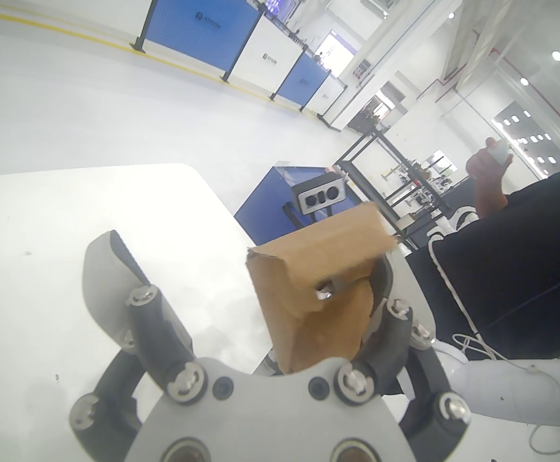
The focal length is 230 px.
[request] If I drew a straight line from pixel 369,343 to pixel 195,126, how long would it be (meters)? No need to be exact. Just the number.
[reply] 2.62
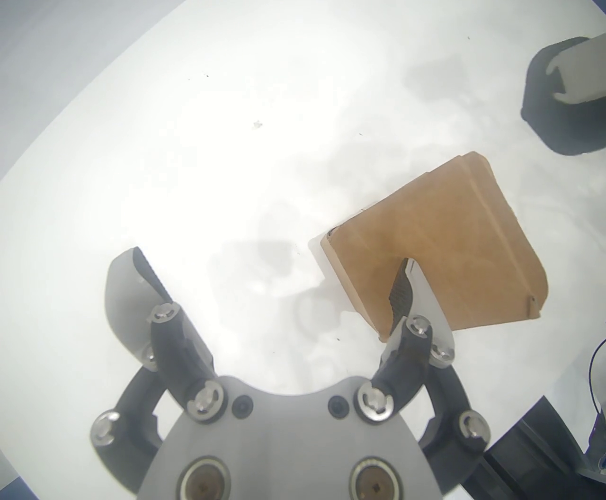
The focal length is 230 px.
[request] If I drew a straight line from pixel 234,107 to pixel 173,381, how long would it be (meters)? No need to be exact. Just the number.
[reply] 0.26
